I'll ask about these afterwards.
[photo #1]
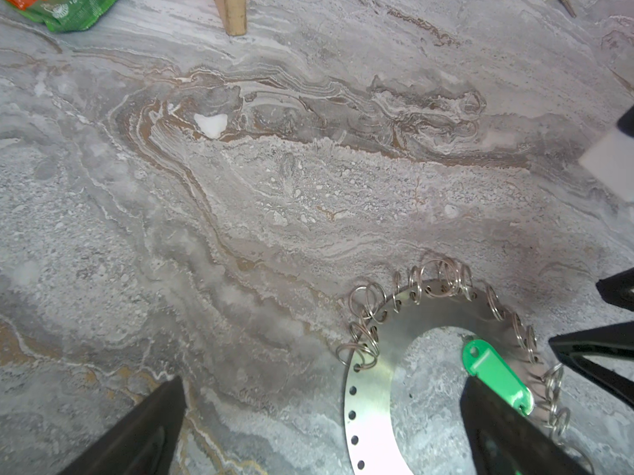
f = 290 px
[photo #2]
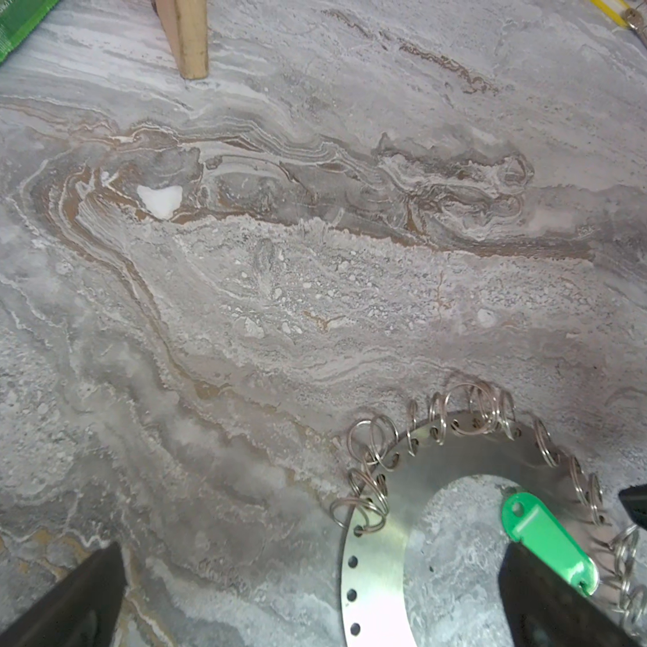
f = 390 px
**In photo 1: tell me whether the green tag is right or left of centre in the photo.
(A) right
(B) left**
A

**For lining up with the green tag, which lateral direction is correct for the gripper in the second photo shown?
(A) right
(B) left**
A

